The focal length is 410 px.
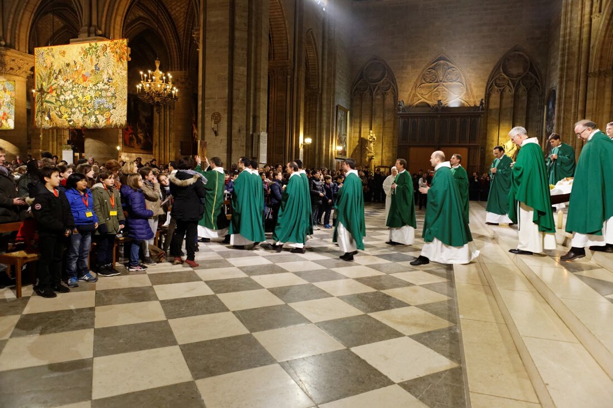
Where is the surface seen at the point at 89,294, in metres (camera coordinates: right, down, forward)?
(-2.49, 1.04, 4.70)

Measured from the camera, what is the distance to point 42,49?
12.7 m

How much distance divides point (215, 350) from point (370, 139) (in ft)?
75.9

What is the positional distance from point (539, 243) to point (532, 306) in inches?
81.2

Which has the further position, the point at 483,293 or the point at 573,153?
the point at 573,153

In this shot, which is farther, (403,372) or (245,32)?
(245,32)

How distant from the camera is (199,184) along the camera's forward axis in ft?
20.5

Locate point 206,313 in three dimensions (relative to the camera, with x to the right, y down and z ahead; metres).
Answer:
(-1.02, 1.12, 4.20)

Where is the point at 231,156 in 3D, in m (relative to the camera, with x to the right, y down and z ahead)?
(-2.46, -1.56, 13.48)

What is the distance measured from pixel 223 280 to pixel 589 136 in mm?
5119

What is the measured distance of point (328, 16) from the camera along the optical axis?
22.8m

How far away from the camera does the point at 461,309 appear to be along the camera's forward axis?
14.2 ft

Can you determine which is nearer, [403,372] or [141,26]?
[403,372]

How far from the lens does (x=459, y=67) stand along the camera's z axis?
79.7 feet

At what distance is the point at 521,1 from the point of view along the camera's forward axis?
22906 millimetres

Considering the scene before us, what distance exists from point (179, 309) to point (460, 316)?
288 centimetres

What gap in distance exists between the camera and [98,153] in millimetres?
13781

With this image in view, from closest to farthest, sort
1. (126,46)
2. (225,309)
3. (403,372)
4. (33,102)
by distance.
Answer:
(403,372) < (225,309) < (126,46) < (33,102)

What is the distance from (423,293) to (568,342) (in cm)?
203

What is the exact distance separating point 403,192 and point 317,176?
2653mm

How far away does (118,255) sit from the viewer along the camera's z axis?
6547 millimetres

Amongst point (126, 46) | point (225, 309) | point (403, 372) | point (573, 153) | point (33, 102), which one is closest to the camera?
point (403, 372)

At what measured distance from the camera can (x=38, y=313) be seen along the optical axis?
407 centimetres
